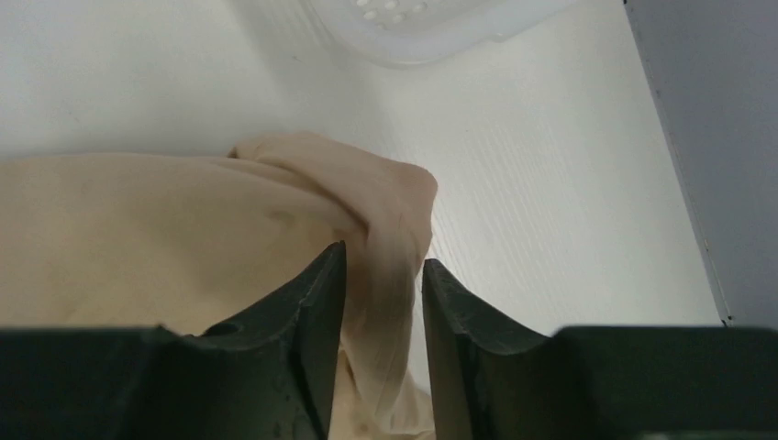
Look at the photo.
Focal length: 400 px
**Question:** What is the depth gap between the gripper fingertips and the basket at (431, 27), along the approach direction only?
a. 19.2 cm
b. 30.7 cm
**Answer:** a

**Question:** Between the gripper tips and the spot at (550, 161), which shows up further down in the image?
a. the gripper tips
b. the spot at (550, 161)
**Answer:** a

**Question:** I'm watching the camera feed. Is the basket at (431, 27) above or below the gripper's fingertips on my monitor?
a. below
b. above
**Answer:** b

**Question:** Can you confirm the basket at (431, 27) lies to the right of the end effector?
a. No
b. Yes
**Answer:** b

